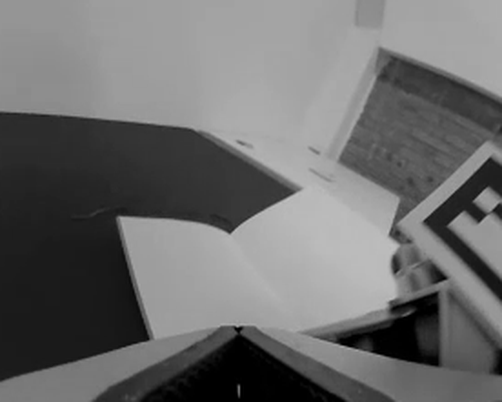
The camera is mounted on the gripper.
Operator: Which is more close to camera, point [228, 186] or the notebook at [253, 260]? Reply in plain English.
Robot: Should be the notebook at [253, 260].
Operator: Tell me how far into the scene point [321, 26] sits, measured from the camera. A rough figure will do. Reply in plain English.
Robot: Approximately 1.05 m.
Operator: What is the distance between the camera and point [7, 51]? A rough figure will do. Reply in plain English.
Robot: The depth is 0.34 m.
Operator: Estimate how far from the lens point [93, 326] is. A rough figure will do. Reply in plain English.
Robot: 0.17 m.
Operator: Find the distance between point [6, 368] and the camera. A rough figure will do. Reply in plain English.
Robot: The depth is 0.12 m.
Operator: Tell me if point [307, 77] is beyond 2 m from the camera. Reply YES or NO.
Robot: NO.
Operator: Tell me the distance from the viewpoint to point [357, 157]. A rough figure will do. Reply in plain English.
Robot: The depth is 1.60 m.
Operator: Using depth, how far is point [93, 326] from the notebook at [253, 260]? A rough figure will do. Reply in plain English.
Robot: Looks like 0.19 m.
